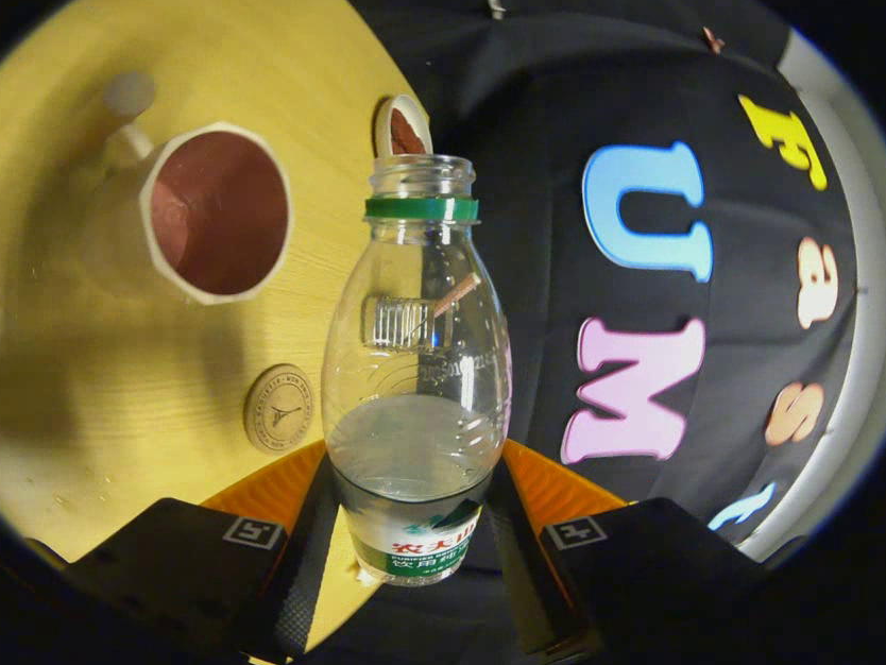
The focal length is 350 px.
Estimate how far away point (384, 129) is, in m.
0.49
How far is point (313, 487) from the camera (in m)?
0.10
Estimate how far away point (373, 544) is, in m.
0.11
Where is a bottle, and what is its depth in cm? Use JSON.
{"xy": [415, 396], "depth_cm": 9.0}
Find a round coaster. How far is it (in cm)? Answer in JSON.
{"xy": [278, 405], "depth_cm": 26.5}
